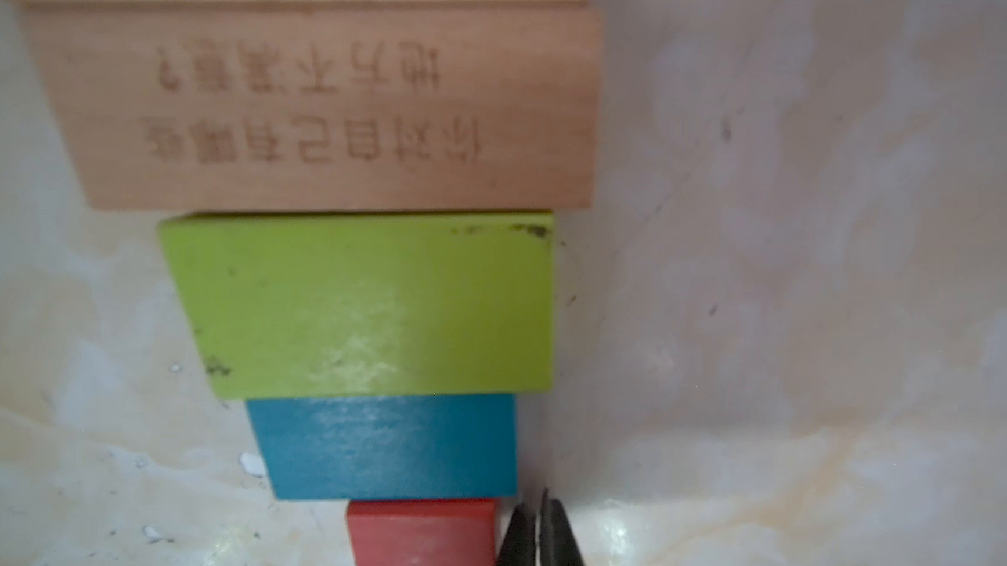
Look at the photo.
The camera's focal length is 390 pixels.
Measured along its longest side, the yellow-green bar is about 59 millimeters.
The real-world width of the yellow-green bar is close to 29 millimeters.
